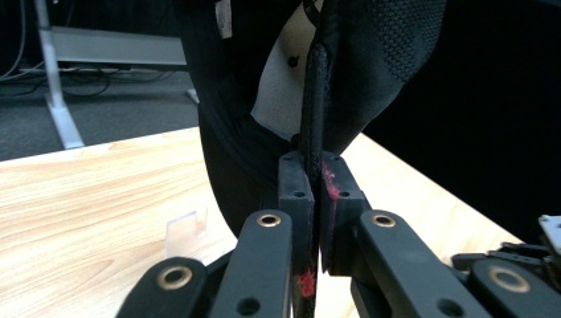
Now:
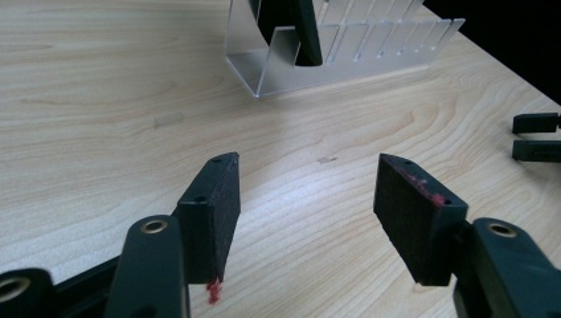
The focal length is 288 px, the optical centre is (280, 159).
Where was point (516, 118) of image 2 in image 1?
[454, 257]
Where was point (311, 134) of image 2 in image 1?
out of view
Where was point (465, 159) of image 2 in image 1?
out of view
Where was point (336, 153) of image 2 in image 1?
out of view
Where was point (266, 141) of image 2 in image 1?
out of view
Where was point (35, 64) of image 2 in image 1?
out of view
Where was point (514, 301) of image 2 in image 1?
on the gripper
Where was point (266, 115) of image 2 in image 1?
out of view
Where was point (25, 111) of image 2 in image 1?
out of view
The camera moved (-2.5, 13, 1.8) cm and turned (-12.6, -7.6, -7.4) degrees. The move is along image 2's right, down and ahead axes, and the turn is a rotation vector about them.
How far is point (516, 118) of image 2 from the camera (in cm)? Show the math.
In image 1: (454, 257)
Lens distortion: small
With the camera's turn undone = (454, 257) rotated by (12.6, 7.6, 7.4) degrees = (487, 220)
Parallax in y = 220 - 118 = 102 px
Pixels from centre = 220 - 159 = 61 px
Depth = (focal length * move down - pixels from centre * move ahead) / parallax = (288 * 13 - 61 * 1.8) / 102 = (3744 - 109.8) / 102 = 3634.2 / 102 = 35.6 cm
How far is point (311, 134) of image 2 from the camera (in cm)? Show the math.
In image 1: out of view, so can't triangulate
Depth: about 24.8 cm
